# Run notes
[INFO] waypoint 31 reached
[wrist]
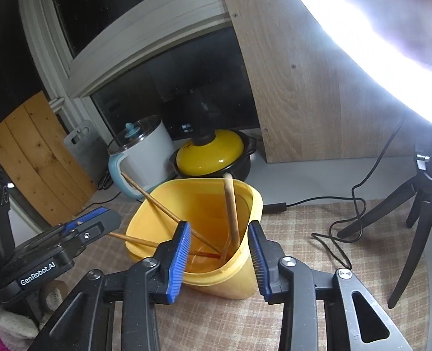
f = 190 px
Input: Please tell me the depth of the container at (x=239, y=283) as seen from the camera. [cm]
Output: 17.3 centimetres
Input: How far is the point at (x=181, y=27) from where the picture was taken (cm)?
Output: 31.4 centimetres
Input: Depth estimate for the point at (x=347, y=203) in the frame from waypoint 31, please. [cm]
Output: 27.2 centimetres
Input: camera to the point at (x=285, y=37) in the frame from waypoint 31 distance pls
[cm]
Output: 25.5 centimetres
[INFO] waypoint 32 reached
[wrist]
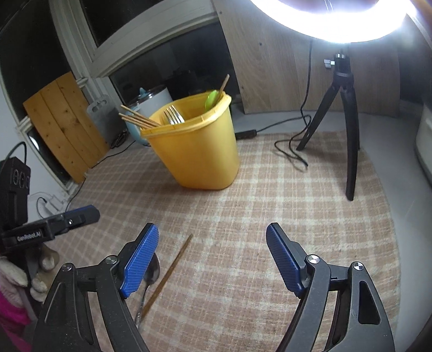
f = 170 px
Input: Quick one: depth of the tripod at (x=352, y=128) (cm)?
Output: 16.8 centimetres
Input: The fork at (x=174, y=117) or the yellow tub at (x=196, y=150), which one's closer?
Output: the yellow tub
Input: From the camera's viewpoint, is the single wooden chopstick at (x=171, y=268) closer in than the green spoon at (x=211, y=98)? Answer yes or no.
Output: yes
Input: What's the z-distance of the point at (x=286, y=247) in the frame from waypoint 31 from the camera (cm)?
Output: 26.2 centimetres
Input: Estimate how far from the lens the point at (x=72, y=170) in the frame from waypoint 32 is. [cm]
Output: 50.2 centimetres
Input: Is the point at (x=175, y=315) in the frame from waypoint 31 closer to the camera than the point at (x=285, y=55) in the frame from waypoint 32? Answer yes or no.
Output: yes
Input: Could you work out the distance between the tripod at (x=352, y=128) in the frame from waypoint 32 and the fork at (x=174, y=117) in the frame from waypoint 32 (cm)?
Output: 29.3 centimetres
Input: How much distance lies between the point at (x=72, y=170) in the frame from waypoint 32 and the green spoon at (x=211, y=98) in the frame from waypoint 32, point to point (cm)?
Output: 62.2 centimetres
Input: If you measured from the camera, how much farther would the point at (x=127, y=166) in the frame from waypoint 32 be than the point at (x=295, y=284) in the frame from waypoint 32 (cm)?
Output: 41.3 centimetres
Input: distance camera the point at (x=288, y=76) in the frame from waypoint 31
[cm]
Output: 29.8 centimetres
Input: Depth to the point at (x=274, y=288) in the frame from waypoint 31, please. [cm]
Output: 6.2 centimetres
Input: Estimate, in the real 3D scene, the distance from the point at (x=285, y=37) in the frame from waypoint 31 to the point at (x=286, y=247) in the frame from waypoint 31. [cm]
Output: 35.2 centimetres
